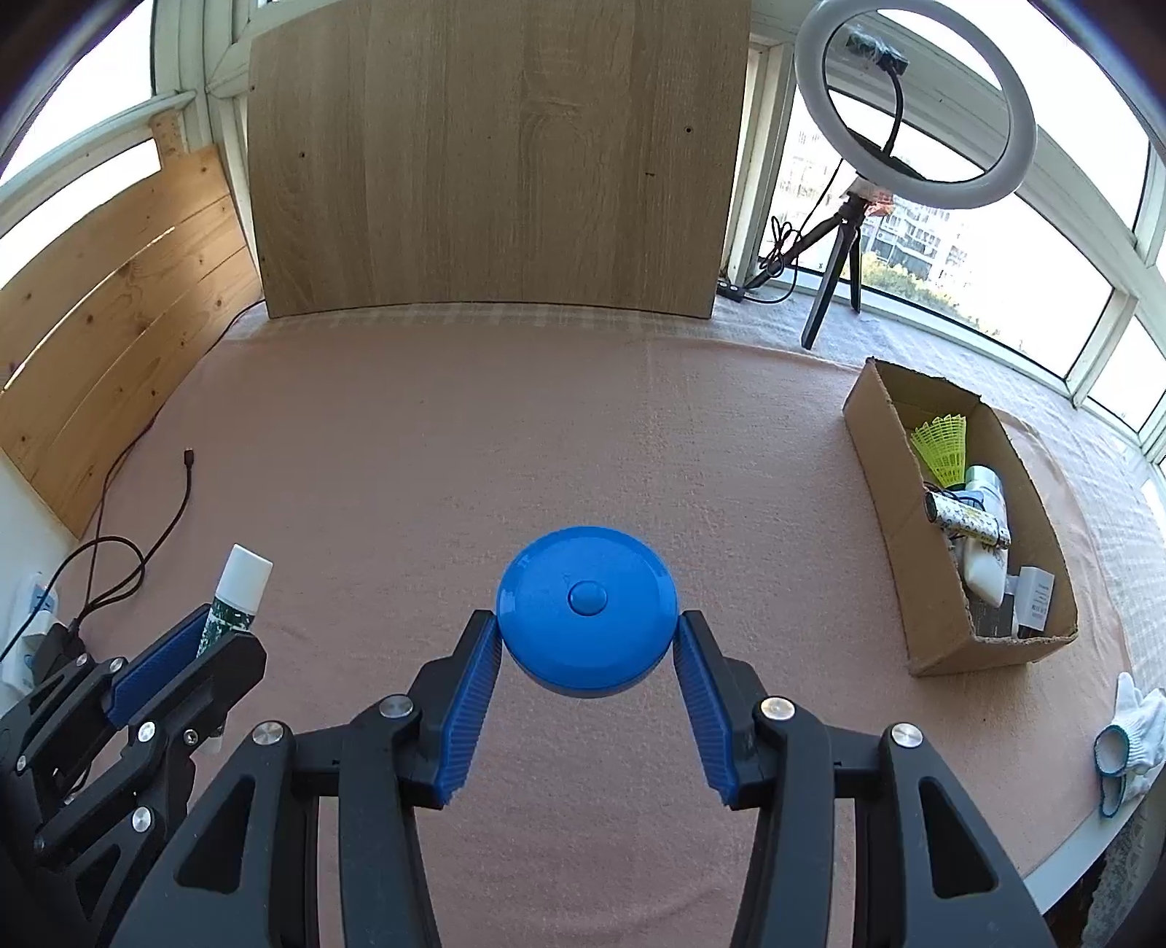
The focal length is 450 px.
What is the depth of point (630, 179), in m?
0.351
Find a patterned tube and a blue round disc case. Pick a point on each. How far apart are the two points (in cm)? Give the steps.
Patterned tube: pixel (966, 518), depth ≈ 20.4 cm
Blue round disc case: pixel (587, 620), depth ≈ 11.3 cm
Gap across the image ≈ 23.7 cm
Depth gap = 20.4 - 11.3 = 9.1 cm
Distance = sqrt(gap across the image^2 + depth gap^2) = sqrt(23.7^2 + 9.1^2) = 25.4 cm
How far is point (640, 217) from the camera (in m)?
0.378
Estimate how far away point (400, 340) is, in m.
0.401
